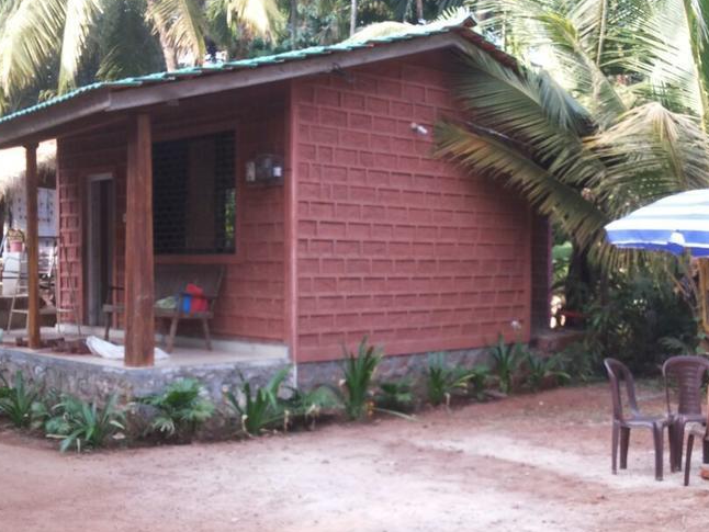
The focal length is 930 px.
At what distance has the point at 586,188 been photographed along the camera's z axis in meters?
10.5

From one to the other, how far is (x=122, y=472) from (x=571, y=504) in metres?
3.18

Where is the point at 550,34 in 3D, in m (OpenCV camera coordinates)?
(2.09, -2.47, 9.84)

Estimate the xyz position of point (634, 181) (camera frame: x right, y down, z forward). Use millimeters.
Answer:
(2855, -861, 9330)

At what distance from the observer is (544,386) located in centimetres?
1080

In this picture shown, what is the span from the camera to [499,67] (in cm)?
1017

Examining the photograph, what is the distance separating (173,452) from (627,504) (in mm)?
3556

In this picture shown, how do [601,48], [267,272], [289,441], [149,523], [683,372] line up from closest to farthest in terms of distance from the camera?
[149,523]
[683,372]
[289,441]
[267,272]
[601,48]

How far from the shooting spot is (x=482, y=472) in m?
6.71

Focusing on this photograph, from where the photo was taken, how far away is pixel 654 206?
6080 mm

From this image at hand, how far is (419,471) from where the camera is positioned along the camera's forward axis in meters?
6.77

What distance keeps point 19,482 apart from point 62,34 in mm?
11939

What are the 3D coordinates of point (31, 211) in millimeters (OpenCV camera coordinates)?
(-3410, -578, 10050)

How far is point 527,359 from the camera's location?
10768 mm

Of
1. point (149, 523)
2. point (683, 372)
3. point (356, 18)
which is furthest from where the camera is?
point (356, 18)

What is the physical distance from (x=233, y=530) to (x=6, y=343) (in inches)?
237

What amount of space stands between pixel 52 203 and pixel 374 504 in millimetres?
9316

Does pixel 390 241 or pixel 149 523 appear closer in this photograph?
pixel 149 523

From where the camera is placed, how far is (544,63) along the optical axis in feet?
35.5

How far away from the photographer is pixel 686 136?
28.4 feet

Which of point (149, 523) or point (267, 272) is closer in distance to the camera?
point (149, 523)

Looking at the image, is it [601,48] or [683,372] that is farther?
[601,48]

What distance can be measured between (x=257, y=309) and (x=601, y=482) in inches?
167
